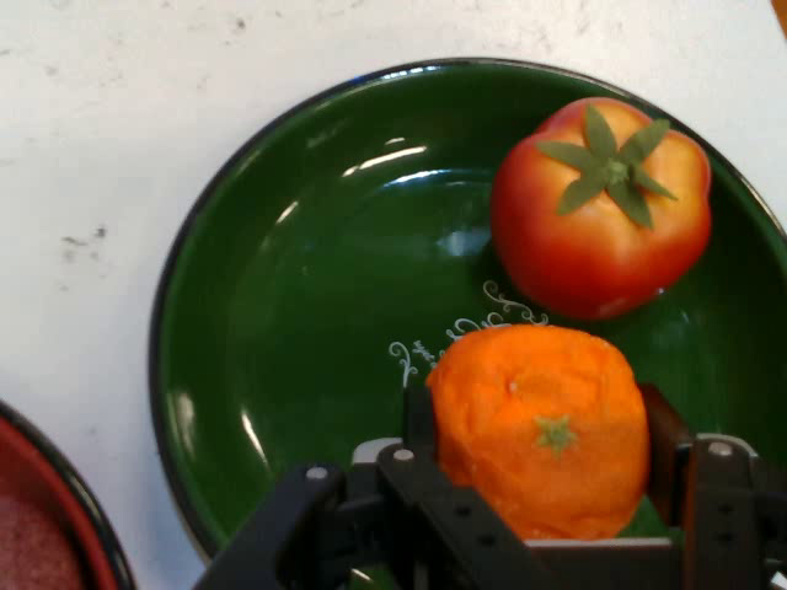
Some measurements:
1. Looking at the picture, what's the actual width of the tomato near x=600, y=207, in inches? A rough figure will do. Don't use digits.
three inches
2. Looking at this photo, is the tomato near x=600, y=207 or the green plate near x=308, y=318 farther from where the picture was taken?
the green plate
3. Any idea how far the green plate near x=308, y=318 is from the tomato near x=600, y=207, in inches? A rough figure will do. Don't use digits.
four inches
